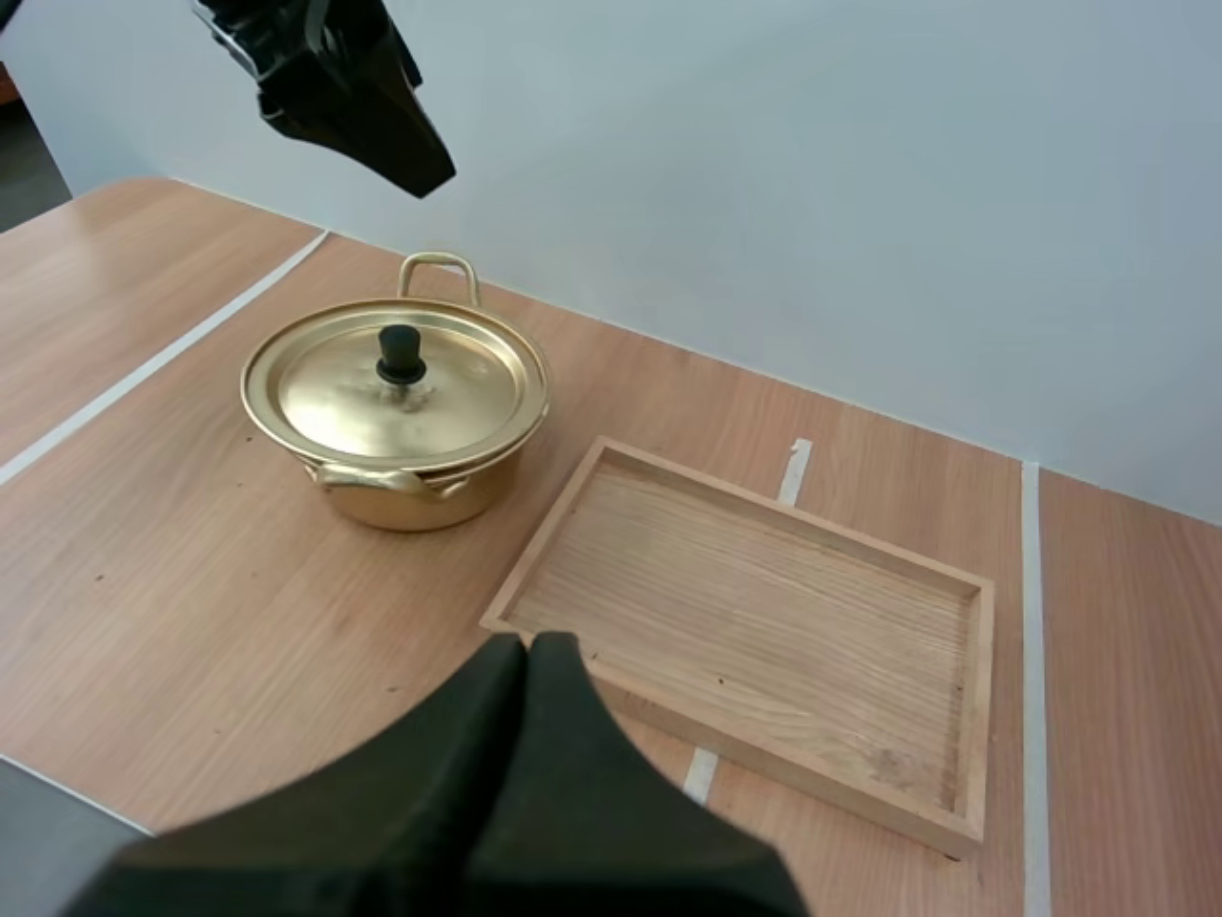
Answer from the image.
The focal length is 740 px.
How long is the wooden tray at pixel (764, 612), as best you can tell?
260 mm
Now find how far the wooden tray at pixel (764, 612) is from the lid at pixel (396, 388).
246 mm
